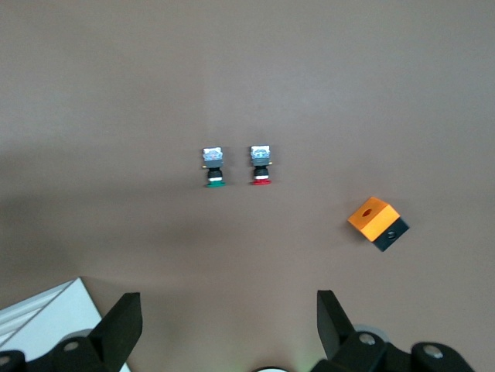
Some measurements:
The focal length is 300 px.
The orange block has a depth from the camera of 561 mm.
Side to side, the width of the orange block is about 73 mm.
